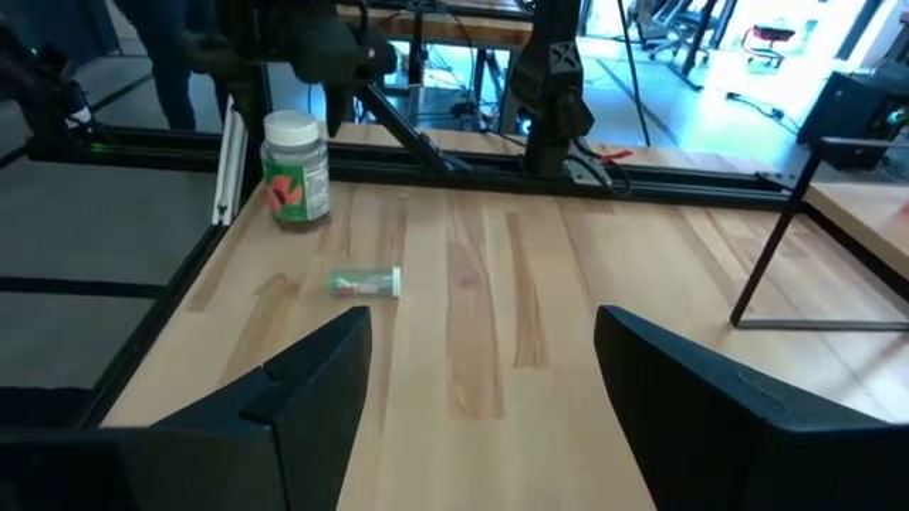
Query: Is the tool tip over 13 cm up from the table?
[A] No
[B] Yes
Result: [B] Yes
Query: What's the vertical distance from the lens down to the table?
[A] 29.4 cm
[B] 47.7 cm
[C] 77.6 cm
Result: [A] 29.4 cm
